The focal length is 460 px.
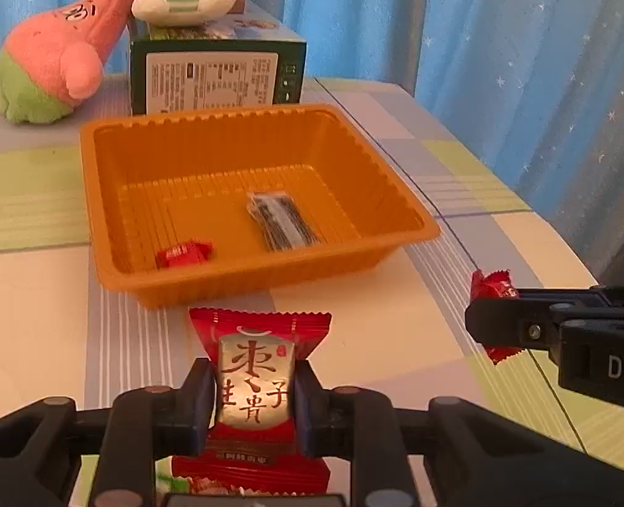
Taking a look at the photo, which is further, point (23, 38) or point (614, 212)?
point (614, 212)

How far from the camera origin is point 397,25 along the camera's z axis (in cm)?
76.9

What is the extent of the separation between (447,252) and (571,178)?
0.83m

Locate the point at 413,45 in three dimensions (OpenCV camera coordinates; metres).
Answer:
(0.190, -0.372, 0.766)

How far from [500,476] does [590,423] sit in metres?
0.36

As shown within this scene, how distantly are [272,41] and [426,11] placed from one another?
1.456 feet

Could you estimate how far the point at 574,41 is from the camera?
0.81 m

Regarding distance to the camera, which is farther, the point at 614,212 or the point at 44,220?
the point at 614,212

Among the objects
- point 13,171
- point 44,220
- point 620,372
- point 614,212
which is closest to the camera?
point 620,372

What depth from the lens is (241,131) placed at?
1.515 ft

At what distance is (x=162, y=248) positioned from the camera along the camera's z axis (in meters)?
0.38

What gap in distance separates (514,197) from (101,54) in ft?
1.90

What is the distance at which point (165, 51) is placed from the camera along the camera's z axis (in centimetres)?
45.3

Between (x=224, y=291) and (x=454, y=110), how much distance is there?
784 mm

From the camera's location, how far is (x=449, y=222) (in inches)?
19.86

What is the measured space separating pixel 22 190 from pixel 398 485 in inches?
18.53

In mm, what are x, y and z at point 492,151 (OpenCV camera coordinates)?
(403, -222, 953)

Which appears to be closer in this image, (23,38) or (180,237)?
(180,237)

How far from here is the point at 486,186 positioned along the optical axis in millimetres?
588

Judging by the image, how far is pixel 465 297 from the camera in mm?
422

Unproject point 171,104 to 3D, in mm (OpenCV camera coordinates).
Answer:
(-158, -172, 495)

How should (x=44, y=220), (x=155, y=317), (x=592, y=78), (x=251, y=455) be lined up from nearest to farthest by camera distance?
1. (x=251, y=455)
2. (x=155, y=317)
3. (x=44, y=220)
4. (x=592, y=78)

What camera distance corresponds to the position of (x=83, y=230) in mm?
385
